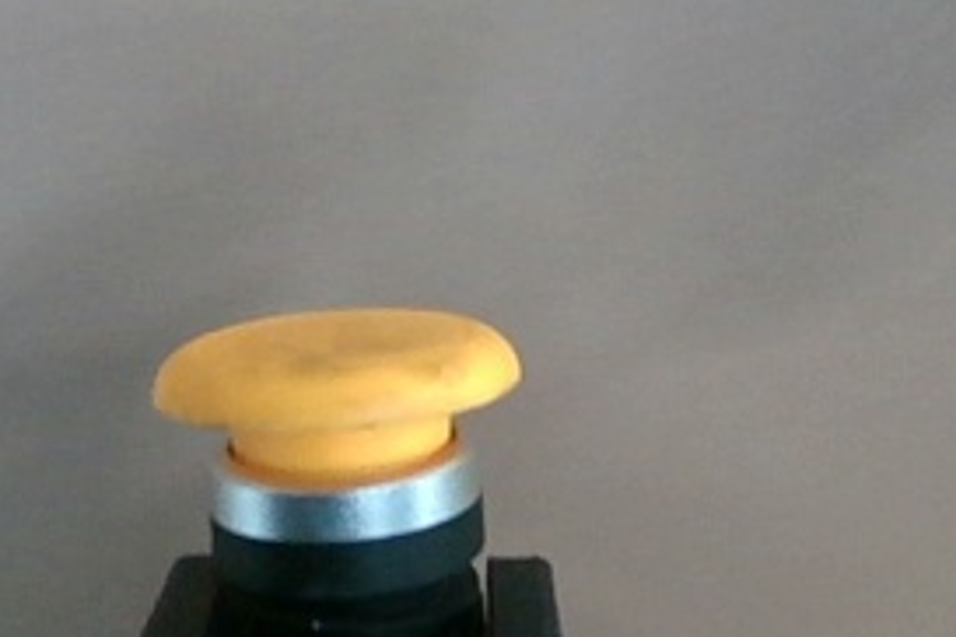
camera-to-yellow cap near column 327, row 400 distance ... 132 mm.
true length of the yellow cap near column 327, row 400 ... 36 mm.
